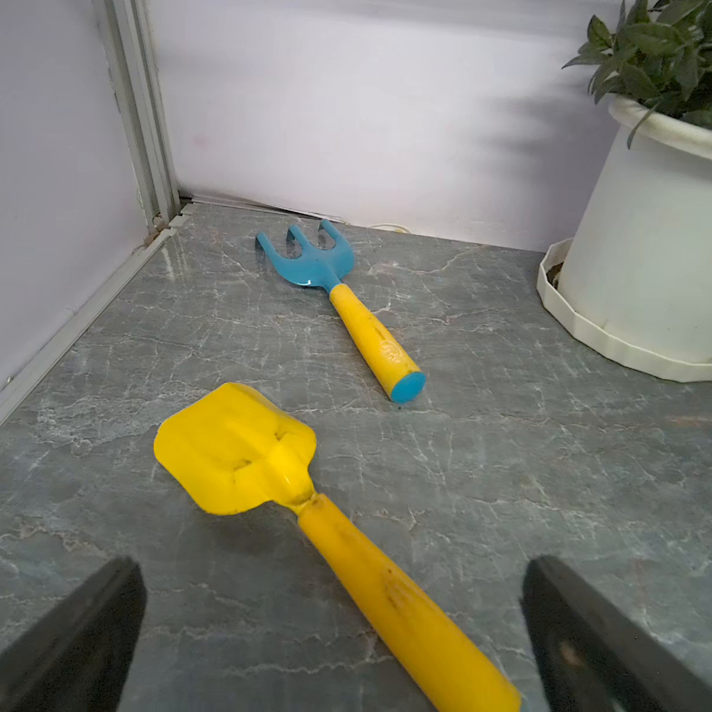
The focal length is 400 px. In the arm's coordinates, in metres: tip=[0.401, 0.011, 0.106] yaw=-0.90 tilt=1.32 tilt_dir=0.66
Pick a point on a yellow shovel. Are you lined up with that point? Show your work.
Yellow shovel: at (235, 451)
Spot straight below the gripper: (312, 680)
Offset right in the picture ≈ -0.041 m
Offset up in the picture ≈ 0.081 m
Picture right, in the arm's axes = (cos(yaw), sin(yaw)) = (cos(-0.90), sin(-0.90)) = (0.622, -0.783)
Picture up, in the arm's axes = (-sin(yaw), cos(yaw)) = (0.783, 0.622)
Move = offset right × picture right + offset up × picture up = -0.041 × (0.622, -0.783) + 0.081 × (0.783, 0.622) = (0.038, 0.082) m
New position = tip + move = (0.401, 0.011) + (0.038, 0.082) = (0.439, 0.093) m
Distance to move = √(0.038² + 0.082²) = 0.090 m
Lined up (within 0.02 m)? 0.090 ≥ 0.02, so no
